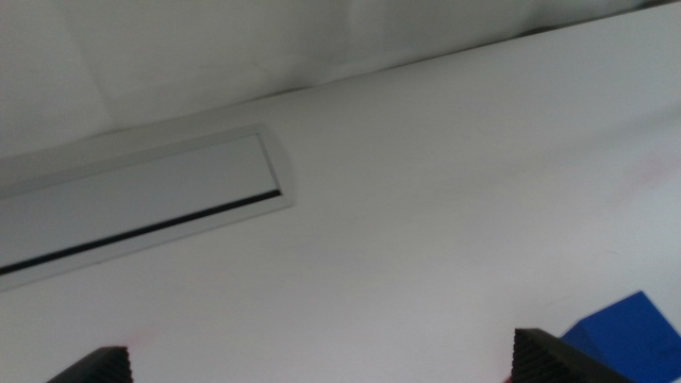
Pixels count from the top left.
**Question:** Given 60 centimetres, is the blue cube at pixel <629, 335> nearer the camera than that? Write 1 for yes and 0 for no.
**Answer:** 1

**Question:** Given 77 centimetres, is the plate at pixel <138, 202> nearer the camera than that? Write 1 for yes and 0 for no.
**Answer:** 1

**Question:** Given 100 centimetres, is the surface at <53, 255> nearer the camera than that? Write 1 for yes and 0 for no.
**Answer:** 1

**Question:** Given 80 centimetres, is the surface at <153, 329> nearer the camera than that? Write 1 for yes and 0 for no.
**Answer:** 1

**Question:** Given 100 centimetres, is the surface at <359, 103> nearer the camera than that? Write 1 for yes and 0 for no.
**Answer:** 1

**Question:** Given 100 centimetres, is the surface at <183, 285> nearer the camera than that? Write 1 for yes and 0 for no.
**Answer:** 1

